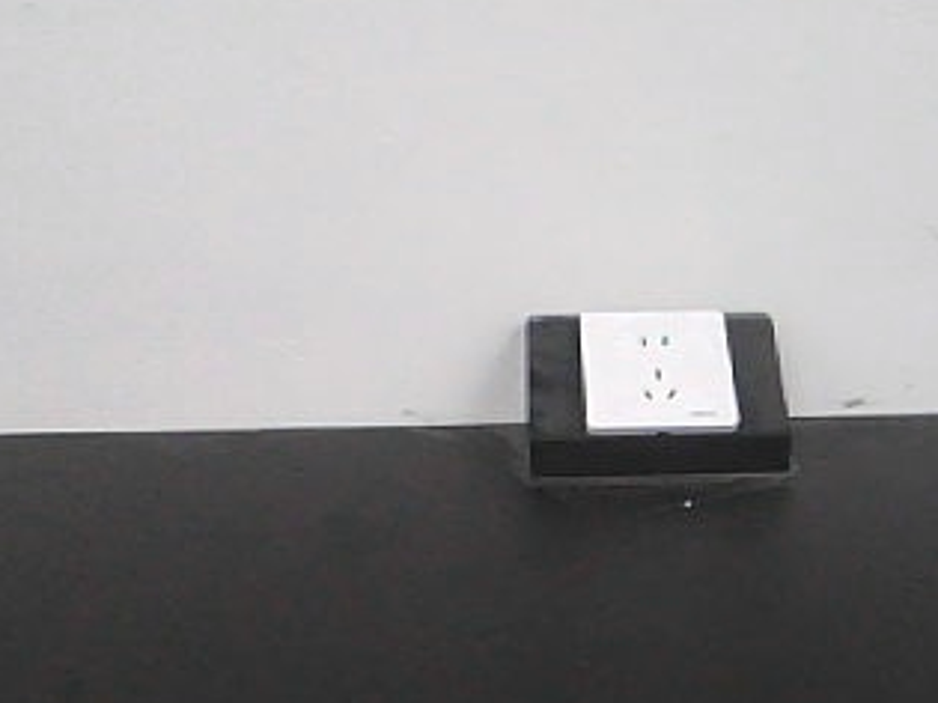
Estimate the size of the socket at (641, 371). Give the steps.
Physical size ≈ 8.5 cm
Edges: (580, 374), (729, 369)
Size in pixels = √((729 - 580)² + (374 - 369)²) = 149 px
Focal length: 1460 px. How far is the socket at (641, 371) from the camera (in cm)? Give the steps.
Depth = focal length · physical size / size in pixels = 1460 · 8.5 / 149 = 83.3 cm
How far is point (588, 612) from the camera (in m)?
0.667
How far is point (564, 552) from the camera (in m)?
0.723
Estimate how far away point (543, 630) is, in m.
0.652
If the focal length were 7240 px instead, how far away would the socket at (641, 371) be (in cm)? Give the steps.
Depth = focal length · physical size / size in pixels = 7240 · 8.5 / 149 = 413.0 cm
